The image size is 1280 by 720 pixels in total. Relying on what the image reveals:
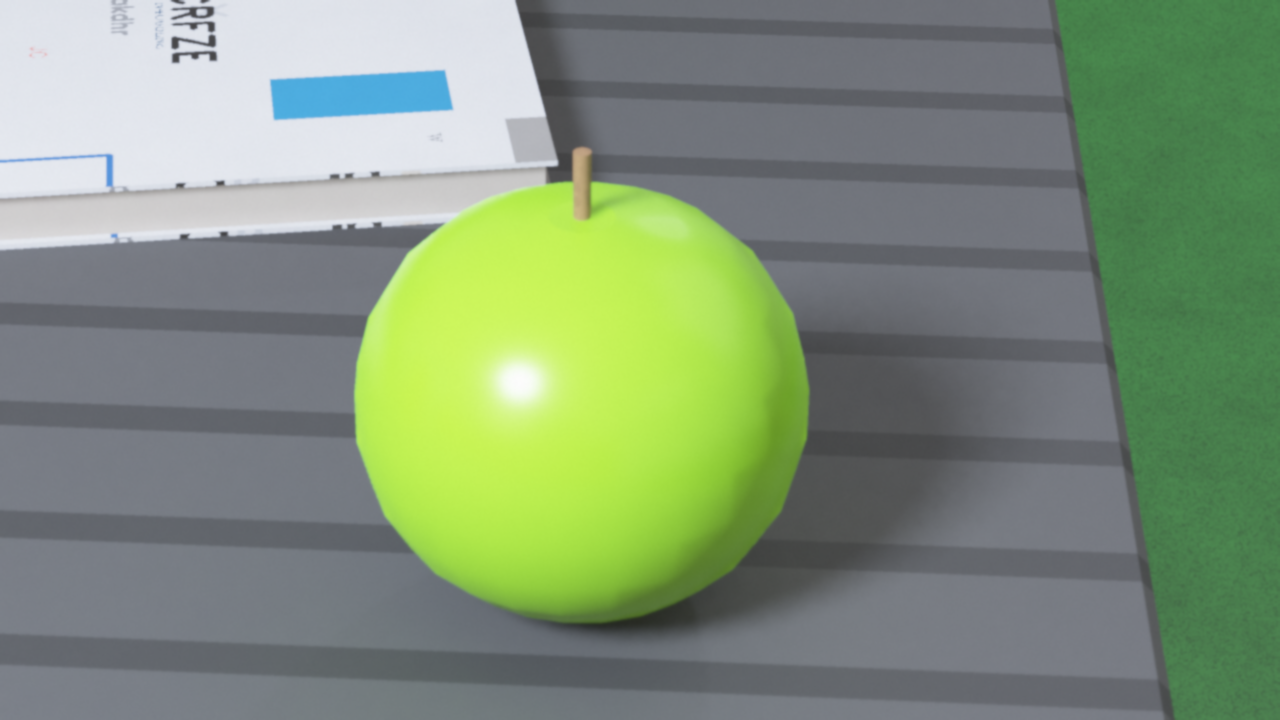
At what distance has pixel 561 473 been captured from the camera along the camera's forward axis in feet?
1.299

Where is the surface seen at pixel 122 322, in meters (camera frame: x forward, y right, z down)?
(0.503, -0.088, -0.006)

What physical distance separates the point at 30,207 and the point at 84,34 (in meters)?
0.063

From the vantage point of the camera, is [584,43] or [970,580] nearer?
[970,580]

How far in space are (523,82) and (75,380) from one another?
0.376 feet

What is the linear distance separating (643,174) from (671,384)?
158 mm

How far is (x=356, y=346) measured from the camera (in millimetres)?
497

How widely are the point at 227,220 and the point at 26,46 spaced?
69 millimetres

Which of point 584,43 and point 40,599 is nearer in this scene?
point 40,599

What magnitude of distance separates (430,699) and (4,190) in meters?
0.153

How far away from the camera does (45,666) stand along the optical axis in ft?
1.382

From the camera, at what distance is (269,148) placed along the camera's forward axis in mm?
534

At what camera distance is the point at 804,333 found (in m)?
0.502

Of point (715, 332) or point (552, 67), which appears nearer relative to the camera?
point (715, 332)

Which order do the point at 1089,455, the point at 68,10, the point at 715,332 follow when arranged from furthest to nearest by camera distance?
the point at 68,10
the point at 1089,455
the point at 715,332

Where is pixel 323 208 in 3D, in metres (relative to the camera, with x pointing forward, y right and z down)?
(0.531, -0.057, -0.027)

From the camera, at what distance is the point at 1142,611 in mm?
435

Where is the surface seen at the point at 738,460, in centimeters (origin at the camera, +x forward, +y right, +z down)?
(40.4, 1.3, 1.4)

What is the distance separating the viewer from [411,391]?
1.325ft

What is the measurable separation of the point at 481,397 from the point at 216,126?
0.529ft

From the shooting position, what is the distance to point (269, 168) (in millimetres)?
527

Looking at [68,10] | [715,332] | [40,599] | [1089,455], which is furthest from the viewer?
[68,10]

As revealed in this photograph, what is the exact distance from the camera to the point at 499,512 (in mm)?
400
